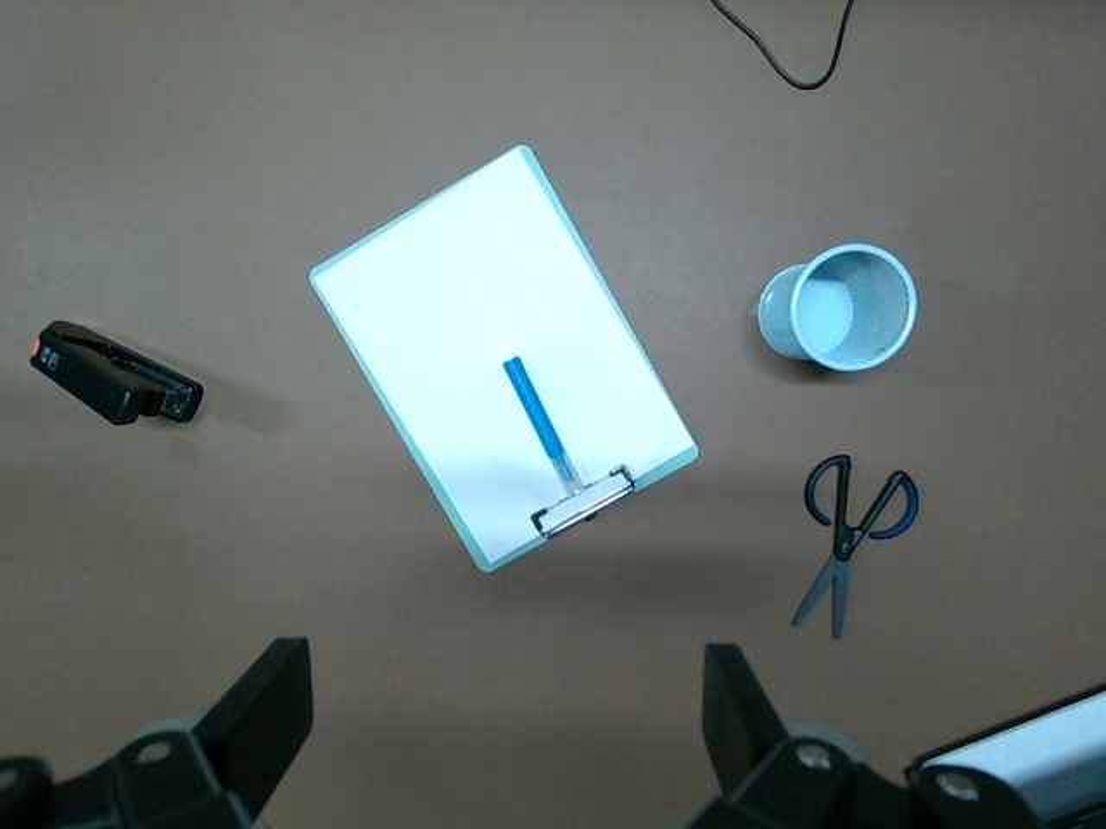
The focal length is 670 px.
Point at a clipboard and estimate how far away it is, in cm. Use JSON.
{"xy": [481, 277], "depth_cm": 58.1}
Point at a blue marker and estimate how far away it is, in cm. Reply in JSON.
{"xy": [527, 396], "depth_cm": 57.2}
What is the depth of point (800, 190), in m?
0.565
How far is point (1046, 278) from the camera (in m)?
0.562
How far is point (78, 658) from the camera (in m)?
0.630
